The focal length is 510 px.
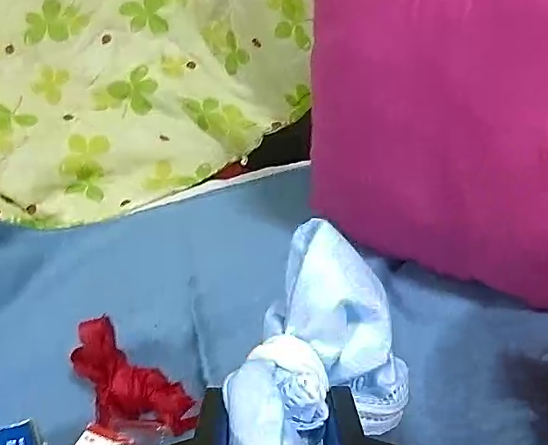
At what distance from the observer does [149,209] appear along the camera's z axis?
792 millimetres

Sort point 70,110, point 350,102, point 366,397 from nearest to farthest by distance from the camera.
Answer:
point 366,397 < point 350,102 < point 70,110

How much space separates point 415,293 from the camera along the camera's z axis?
0.498m

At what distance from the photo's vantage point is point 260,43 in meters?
0.856

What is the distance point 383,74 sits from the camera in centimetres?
45.5

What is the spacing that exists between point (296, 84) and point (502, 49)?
0.532 m

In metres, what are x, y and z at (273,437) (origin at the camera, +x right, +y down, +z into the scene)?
(0.000, 0.048, 0.105)

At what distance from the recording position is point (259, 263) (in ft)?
1.934

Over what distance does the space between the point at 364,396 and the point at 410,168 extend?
1.169ft

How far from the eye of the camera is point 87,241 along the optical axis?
2.345 ft

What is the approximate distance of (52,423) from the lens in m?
0.400

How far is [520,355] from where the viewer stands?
40.1 cm

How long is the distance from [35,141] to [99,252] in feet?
1.017

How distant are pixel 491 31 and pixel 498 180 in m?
0.126

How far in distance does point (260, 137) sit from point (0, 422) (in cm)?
67.5

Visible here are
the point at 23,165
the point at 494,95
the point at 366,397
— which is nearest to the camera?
the point at 366,397

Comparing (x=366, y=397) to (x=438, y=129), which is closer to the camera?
(x=366, y=397)

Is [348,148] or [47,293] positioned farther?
[47,293]

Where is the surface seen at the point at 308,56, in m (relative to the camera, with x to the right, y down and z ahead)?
(0.056, -0.274, 0.799)

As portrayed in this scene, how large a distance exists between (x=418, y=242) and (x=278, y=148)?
502mm

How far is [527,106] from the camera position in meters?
0.362

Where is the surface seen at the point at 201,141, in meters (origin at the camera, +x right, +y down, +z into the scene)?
(-0.135, -0.152, 0.923)

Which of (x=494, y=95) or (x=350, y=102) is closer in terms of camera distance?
(x=494, y=95)
